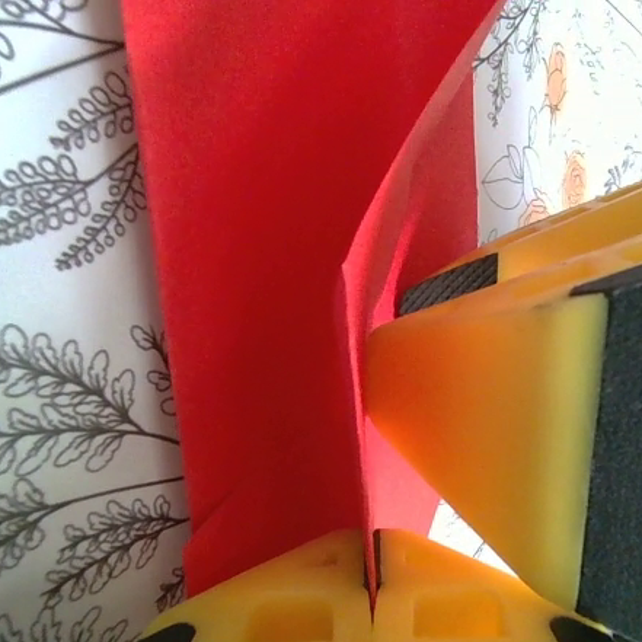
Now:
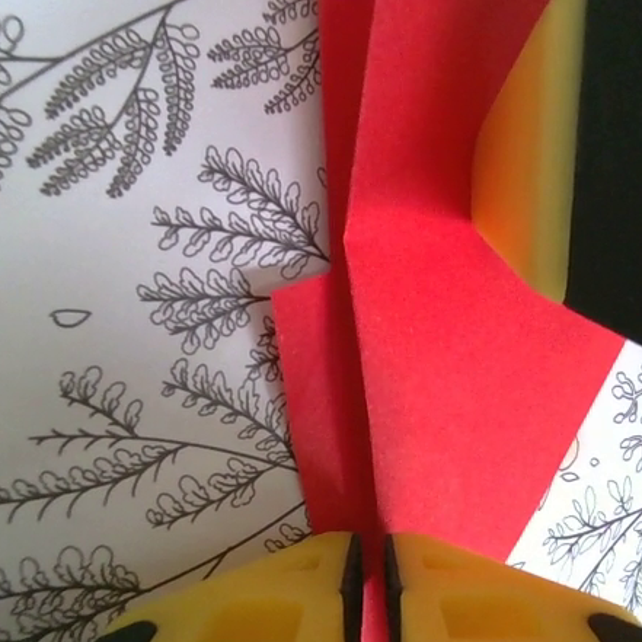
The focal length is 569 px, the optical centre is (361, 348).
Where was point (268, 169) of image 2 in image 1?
[64, 342]
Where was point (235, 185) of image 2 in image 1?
[16, 372]
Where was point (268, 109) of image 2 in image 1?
[62, 265]
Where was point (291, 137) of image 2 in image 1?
[95, 294]
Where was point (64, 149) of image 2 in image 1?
out of view
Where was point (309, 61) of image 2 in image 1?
[117, 195]
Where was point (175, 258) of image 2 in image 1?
out of view
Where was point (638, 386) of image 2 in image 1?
hidden
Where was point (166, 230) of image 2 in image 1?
out of view
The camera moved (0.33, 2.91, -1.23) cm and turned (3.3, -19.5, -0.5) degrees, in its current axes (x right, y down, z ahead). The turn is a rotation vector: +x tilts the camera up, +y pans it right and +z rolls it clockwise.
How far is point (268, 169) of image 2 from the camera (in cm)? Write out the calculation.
Match in image 1: (64, 342)
Lens distortion: small
With the camera's turn undone = (64, 342) rotated by (-3.3, 19.5, 0.5) degrees = (280, 372)
Parallax in y = 372 - 169 = 203 px
Pixels from centre = 372 - 348 = 24 px
Depth = (focal length * move down - pixels from centre * move ahead) / parallax = (569 * 2.91 - 24 * (-1.23)) / 203 = (1655.79 - (-29.52)) / 203 = 1685.31 / 203 = 8.3 cm
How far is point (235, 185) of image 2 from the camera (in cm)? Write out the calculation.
Match in image 1: (16, 372)
Lens distortion: small
With the camera's turn undone = (16, 372) rotated by (-3.3, 19.5, 0.5) degrees = (242, 398)
Parallax in y = 398 - 185 = 213 px
Pixels from centre = 398 - 348 = 50 px
Depth = (focal length * move down - pixels from centre * move ahead) / parallax = (569 * 2.91 - 50 * (-1.23)) / 213 = (1655.79 - (-61.5)) / 213 = 1717.29 / 213 = 8.1 cm
